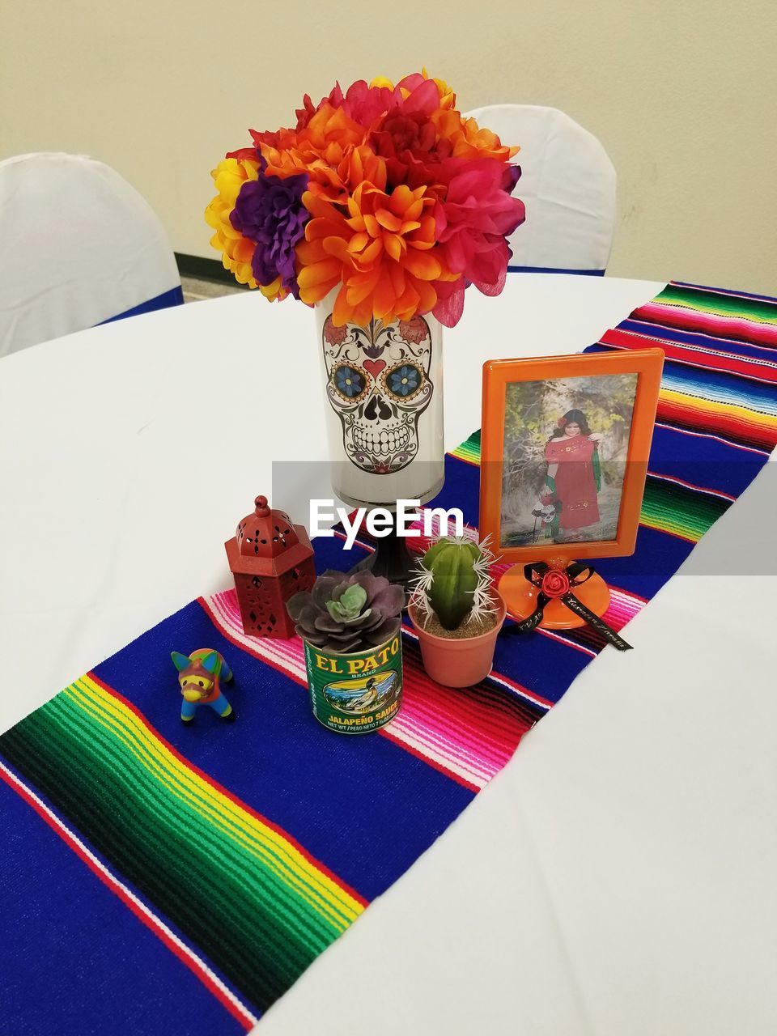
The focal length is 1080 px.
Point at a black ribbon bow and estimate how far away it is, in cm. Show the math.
Location: (568, 599)
Endpoints: (524, 571), (631, 647)
Apparent size = sqrt((631 - 524)^2 + (647 - 571)^2) = 131 px
Actual size ≈ 9.9 cm
Distance from the camera = focal length * actual size / apparent size = 1080 * 9.9 / 131 = 81.6 cm
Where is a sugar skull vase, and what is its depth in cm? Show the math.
Location: (382, 408)
Endpoints: (374, 319), (392, 506)
Apparent size = sqrt((392 - 374)^2 + (506 - 319)^2) = 188 px
Actual size ≈ 13.6 cm
Distance from the camera = focal length * actual size / apparent size = 1080 * 13.6 / 188 = 78.1 cm
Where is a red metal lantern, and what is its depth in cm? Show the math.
Location: (269, 569)
Endpoints: (266, 498), (267, 636)
Apparent size = sqrt((267 - 266)^2 + (636 - 498)^2) = 138 px
Actual size ≈ 10.0 cm
Distance from the camera = focal length * actual size / apparent size = 1080 * 10.0 / 138 = 78.3 cm
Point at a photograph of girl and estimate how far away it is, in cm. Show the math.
Location: (566, 459)
Endpoints: (543, 540), (591, 376)
Apparent size = sqrt((591 - 543)^2 + (540 - 376)^2) = 171 px
Actual size ≈ 12.6 cm
Distance from the camera = focal length * actual size / apparent size = 1080 * 12.6 / 171 = 79.6 cm
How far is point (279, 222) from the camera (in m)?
0.71
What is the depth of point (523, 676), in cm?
76.9
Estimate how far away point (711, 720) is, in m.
0.73
